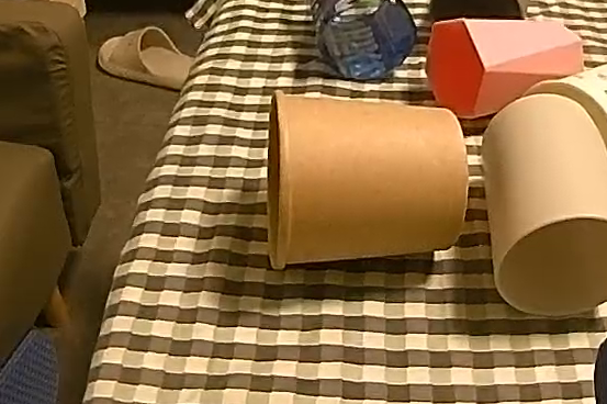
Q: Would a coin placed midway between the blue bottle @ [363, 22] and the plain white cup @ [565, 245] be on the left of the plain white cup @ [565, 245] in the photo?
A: Yes
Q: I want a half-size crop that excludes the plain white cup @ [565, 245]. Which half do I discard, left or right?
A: Right
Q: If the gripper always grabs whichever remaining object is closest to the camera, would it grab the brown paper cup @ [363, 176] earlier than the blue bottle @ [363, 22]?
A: Yes
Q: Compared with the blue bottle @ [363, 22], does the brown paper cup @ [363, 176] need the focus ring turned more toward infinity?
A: No
